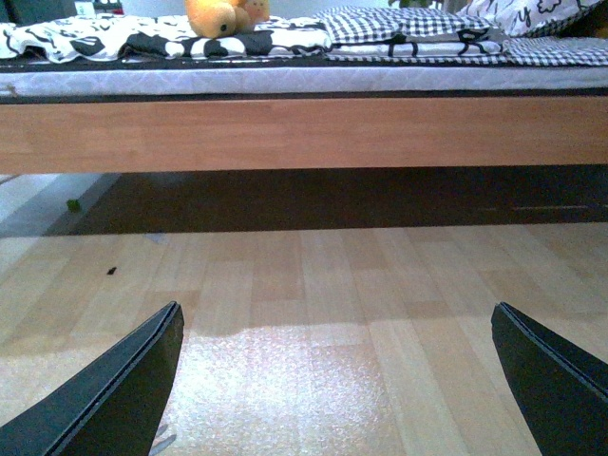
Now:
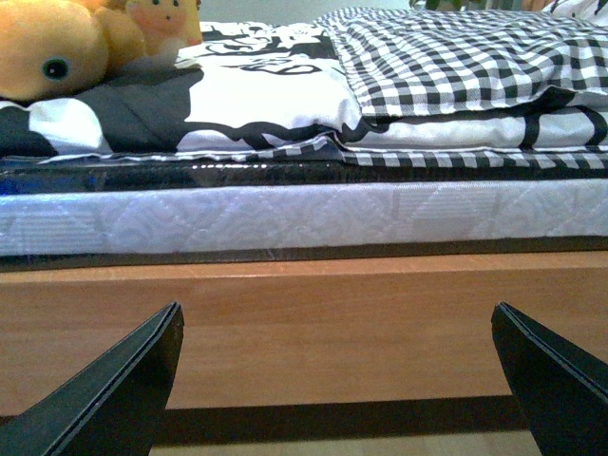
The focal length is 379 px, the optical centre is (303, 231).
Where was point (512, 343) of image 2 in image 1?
on the gripper
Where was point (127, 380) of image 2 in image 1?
on the gripper
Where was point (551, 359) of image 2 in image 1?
on the gripper
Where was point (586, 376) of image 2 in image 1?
on the gripper
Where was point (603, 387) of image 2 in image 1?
on the gripper
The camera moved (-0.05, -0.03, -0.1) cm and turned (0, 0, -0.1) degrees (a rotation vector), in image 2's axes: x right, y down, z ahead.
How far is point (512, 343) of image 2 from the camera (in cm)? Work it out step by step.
In image 1: it moves with the camera, so can't triangulate
Depth: about 9.1 cm
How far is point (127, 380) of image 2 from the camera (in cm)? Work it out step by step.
In image 1: it moves with the camera, so can't triangulate
Depth: about 7.3 cm
